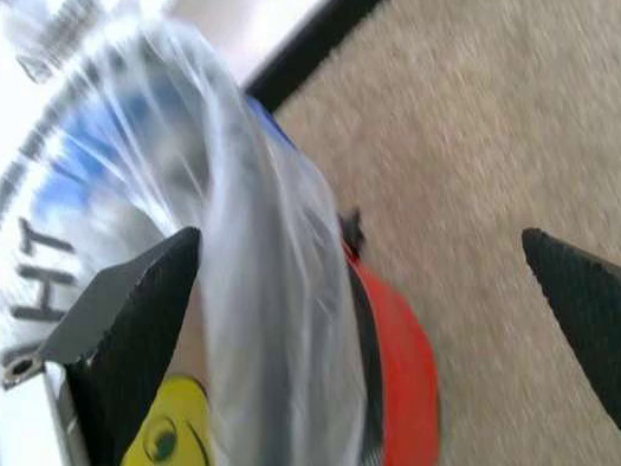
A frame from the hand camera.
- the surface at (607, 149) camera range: 0.285m
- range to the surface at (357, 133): 0.417m
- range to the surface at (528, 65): 0.330m
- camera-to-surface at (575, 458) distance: 0.256m
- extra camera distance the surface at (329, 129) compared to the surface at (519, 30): 0.101m
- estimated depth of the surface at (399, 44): 0.407m
